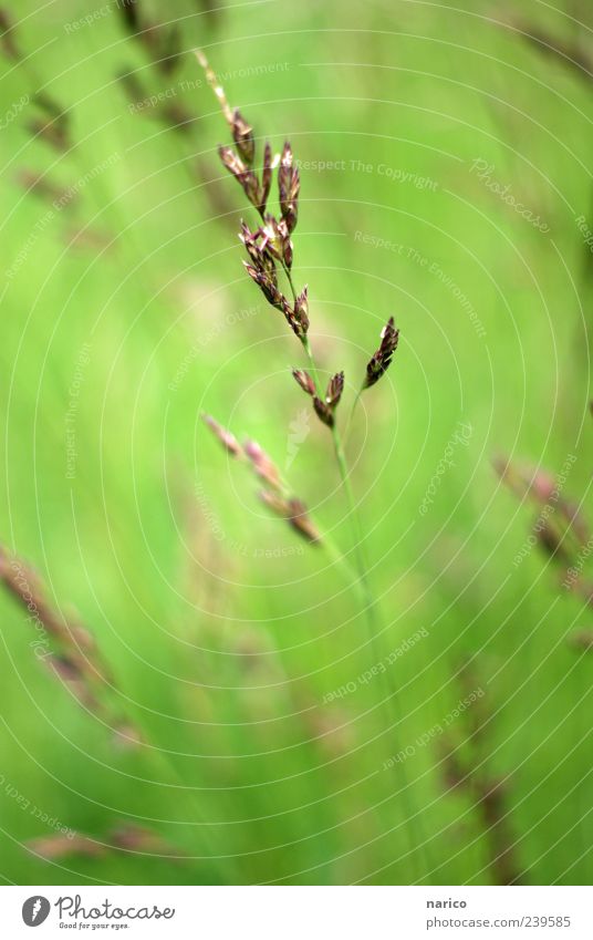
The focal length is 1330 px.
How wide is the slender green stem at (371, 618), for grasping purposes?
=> 0.1 centimetres.
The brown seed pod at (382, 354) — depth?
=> 9.2 centimetres.
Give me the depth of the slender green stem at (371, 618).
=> 12.4 centimetres.
